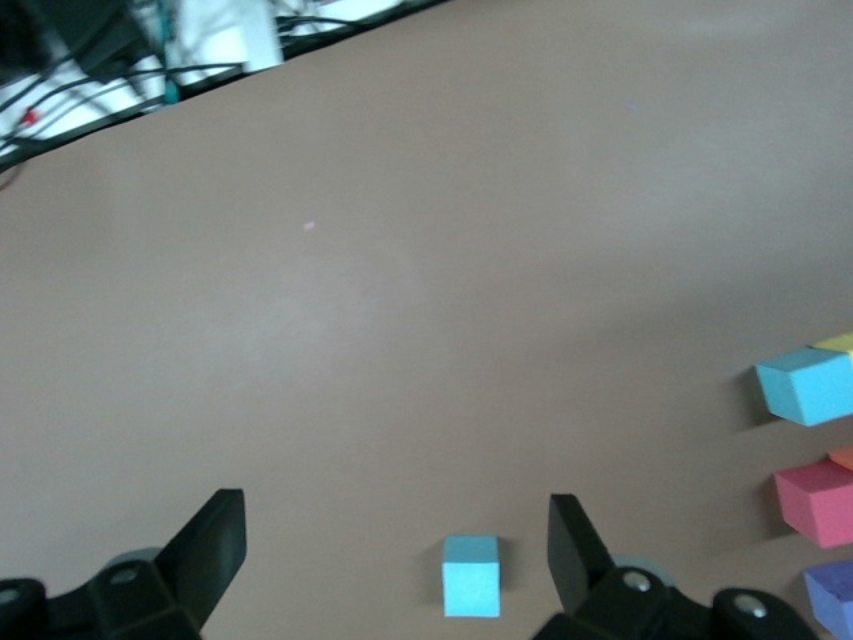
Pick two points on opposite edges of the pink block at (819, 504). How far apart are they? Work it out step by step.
Physical span ~ 8.4 cm
Edge pixels: (811, 464), (829, 546)
Span in pixels = sqrt((829 - 811)**2 + (546 - 464)**2) = 84 px
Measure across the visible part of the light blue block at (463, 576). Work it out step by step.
Physical span ~ 6.0 cm
Edge pixels: (443, 576), (499, 576)
Span in pixels = 499 - 443 = 56 px
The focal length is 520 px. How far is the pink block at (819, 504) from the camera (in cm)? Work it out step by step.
Distance = focal length * physical span / span in pixels = 520 * 8.4 / 84 = 52.0 cm
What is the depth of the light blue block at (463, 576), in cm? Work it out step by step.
Distance = focal length * physical span / span in pixels = 520 * 6.0 / 56 = 55.7 cm
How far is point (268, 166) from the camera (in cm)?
59.4
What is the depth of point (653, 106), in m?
0.559
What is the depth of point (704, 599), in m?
0.594
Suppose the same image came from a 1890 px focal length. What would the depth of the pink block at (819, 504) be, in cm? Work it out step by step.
Distance = focal length * physical span / span in pixels = 1890 * 8.4 / 84 = 189.0 cm
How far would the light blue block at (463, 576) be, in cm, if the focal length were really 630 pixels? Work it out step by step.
Distance = focal length * physical span / span in pixels = 630 * 6.0 / 56 = 67.5 cm
